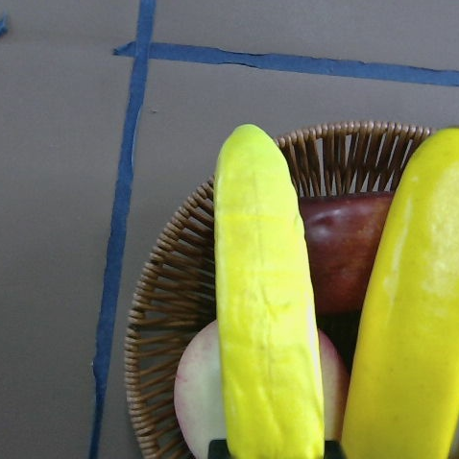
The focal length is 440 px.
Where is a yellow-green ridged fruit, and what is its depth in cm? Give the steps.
Pixel: (273, 391)
Opposite edges: (216, 296), (311, 289)
Size in the image = sqrt((311 - 216)^2 + (296 - 289)^2) = 95 px
Real size: about 2.8 cm
Distance from the camera = focal length * real size / size in the image = 440 * 2.8 / 95 = 13.0 cm
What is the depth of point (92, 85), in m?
0.27
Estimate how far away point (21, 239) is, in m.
0.27
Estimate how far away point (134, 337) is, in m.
0.22
